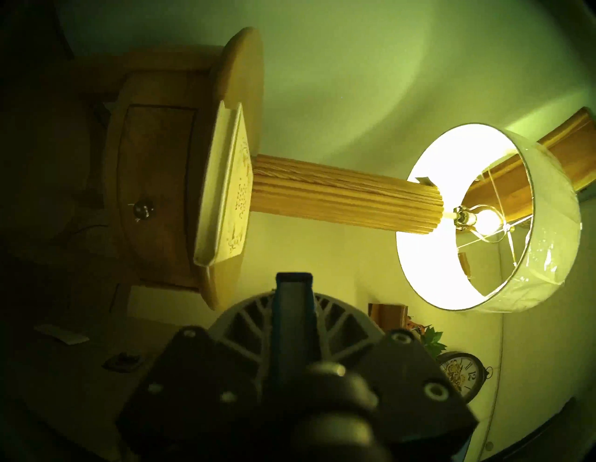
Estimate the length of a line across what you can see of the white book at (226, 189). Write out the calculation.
Physical size ≈ 12.7 cm
Opposite edges: (217, 262), (237, 107)
Size in pixels = √((237 - 217)² + (262 - 107)²) = 156 px
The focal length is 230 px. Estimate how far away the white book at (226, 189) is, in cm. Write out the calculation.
Distance from the camera = focal length × physical size / size in pixels = 230 × 12.7 / 156 = 18.7 cm
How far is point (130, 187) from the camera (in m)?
0.216
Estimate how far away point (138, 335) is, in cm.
52.0
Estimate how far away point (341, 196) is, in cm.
44.4
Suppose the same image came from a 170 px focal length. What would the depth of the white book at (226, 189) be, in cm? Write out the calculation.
Distance from the camera = focal length × physical size / size in pixels = 170 × 12.7 / 156 = 13.8 cm
